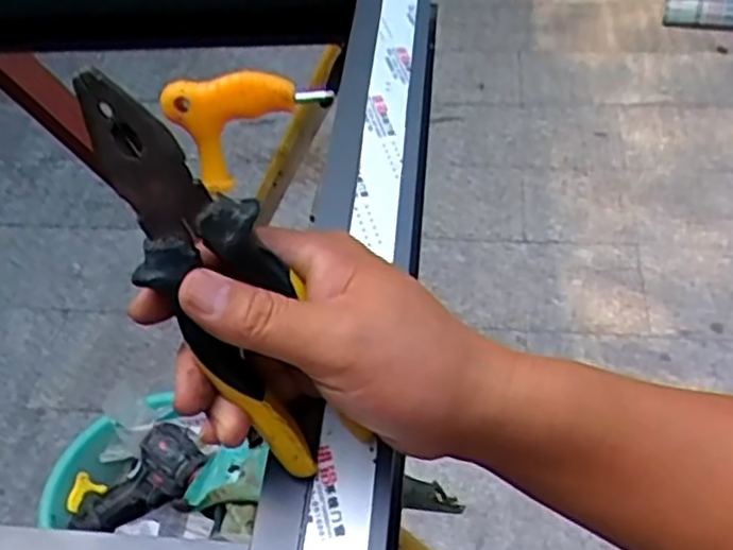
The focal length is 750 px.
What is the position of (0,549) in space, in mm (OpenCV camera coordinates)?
(-169, 127, 349)

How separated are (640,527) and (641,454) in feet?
0.123

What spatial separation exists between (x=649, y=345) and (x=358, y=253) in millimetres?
1856

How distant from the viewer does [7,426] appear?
1856 millimetres

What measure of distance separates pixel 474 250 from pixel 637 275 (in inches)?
19.61

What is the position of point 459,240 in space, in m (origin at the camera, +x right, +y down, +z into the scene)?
(0.295, -0.110, 2.397)

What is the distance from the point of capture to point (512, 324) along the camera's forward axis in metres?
2.086

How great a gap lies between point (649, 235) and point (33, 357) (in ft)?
6.346

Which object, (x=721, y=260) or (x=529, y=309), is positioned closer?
(x=529, y=309)

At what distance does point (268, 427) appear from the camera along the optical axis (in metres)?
0.340

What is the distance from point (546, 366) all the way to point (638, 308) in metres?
1.933

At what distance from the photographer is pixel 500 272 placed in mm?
2259

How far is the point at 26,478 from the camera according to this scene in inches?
69.42

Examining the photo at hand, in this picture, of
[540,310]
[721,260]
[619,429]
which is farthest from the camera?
[721,260]

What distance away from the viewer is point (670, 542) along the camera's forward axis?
1.150 feet

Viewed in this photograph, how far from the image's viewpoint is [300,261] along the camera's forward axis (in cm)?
33.0

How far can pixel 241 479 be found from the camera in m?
0.439

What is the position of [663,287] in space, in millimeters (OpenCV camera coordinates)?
(882, 36, 2240)

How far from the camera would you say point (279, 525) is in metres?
0.350

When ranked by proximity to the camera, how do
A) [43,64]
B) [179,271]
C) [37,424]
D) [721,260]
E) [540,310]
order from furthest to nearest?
1. [721,260]
2. [540,310]
3. [37,424]
4. [43,64]
5. [179,271]

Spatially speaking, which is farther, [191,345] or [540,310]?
[540,310]

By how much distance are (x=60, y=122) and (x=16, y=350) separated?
3.537 feet

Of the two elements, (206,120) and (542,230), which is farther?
(542,230)
